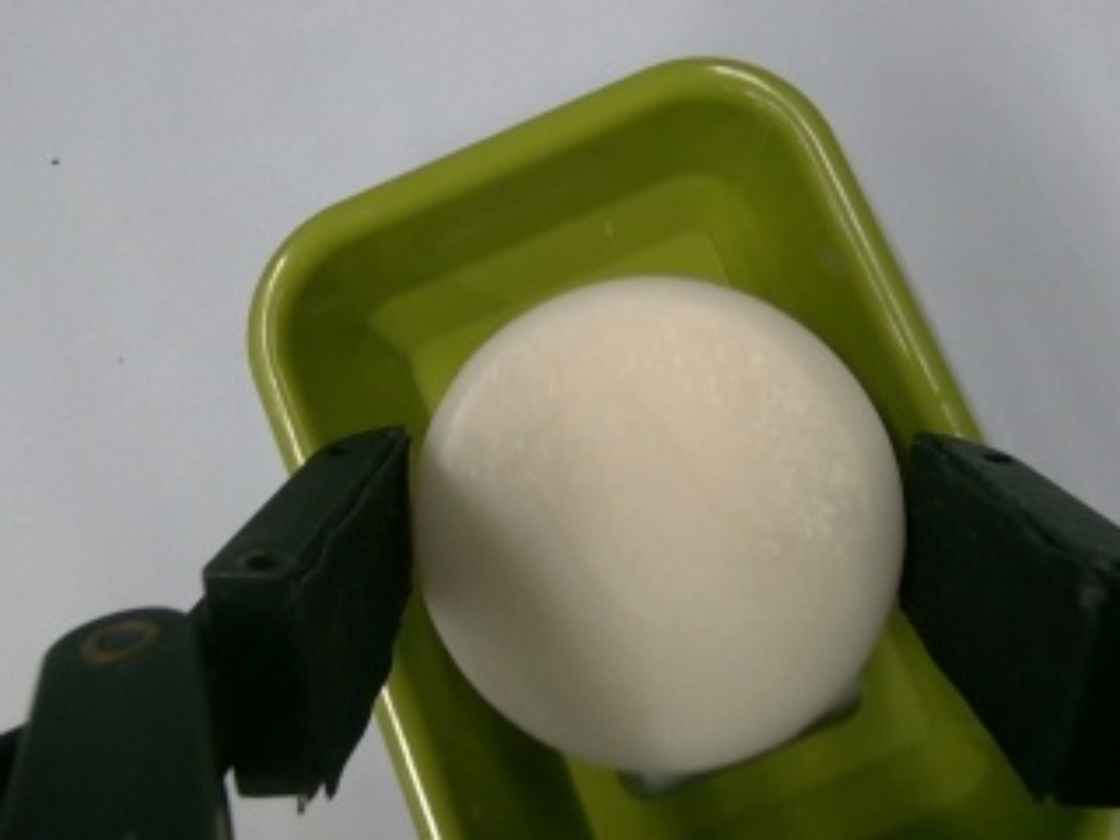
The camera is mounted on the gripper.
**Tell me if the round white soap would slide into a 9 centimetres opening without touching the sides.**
Yes

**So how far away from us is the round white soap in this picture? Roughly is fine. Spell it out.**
Eight centimetres

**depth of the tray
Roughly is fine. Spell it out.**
Thirteen centimetres

